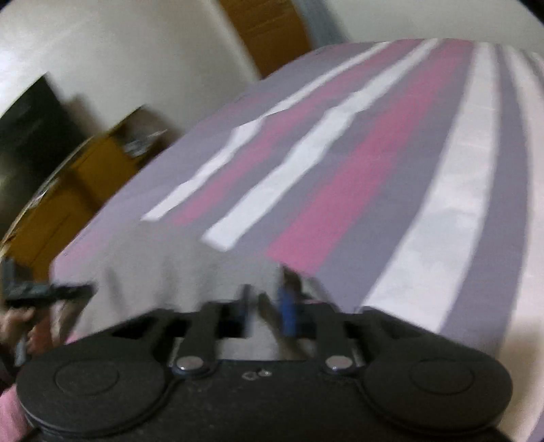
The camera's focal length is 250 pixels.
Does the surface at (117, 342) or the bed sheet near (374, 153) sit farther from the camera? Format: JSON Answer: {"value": "bed sheet near (374, 153)"}
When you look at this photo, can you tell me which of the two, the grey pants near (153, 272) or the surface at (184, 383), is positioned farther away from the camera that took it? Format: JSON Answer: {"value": "grey pants near (153, 272)"}
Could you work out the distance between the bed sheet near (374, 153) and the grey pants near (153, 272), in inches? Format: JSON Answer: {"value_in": 10.3}
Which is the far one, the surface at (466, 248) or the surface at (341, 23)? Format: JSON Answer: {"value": "surface at (341, 23)"}
